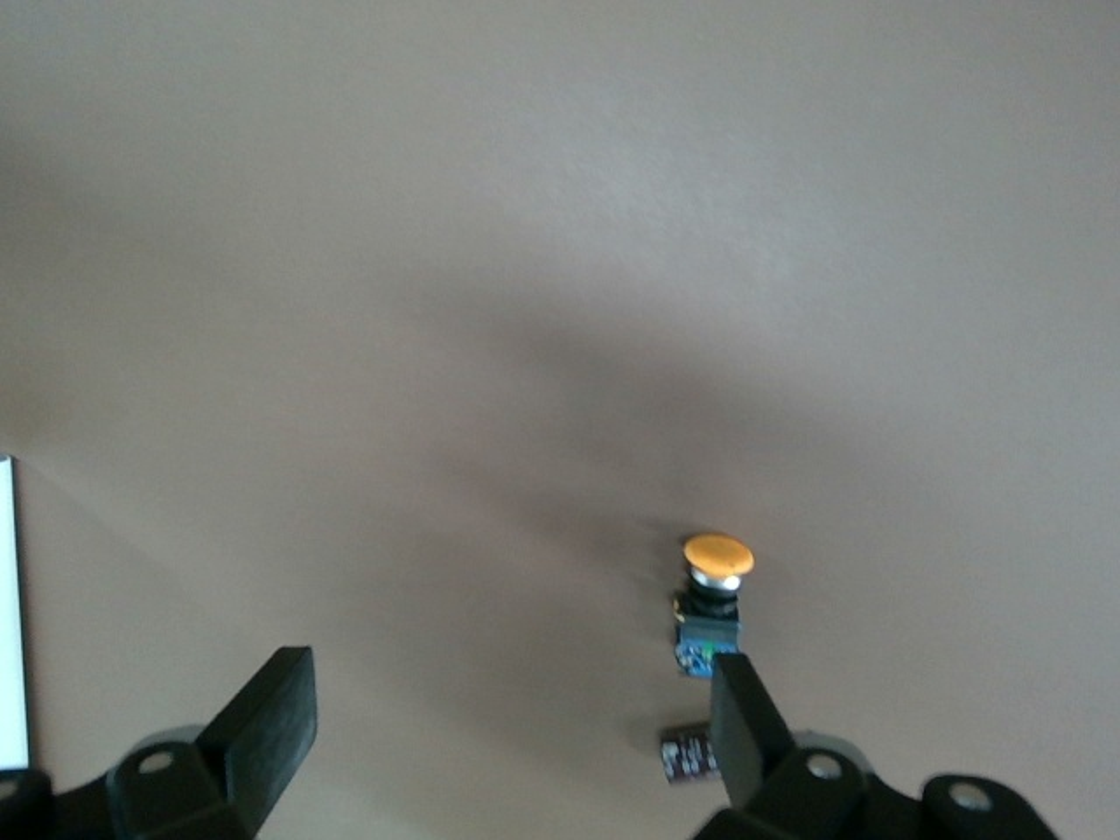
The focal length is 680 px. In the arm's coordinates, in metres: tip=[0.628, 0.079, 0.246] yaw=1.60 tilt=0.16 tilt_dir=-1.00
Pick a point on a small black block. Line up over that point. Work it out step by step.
Small black block: pixel (686, 755)
Going straight down, the gripper lands at: (600, 440)
Error right in the picture ≈ 0.055 m
Error up in the picture ≈ -0.197 m
Picture right, in the arm's axes = (cos(yaw), sin(yaw)) = (cos(1.60), sin(1.60)) = (-0.029, 1.000)
Picture up, in the arm's axes = (-sin(yaw), cos(yaw)) = (-1.000, -0.029)
Move = error right × picture right + error up × picture up = 0.055 × (-0.029, 1.000) + (-0.197) × (-1.000, -0.029) = (0.195, 0.061) m
Goal = tip + move = (0.628, 0.079) + (0.195, 0.061) = (0.823, 0.140) m
Length of the move = √(0.195² + 0.061²) = 0.204 m
Lined up to begin with (within 0.02 m)? 0.204 ≥ 0.02, so no
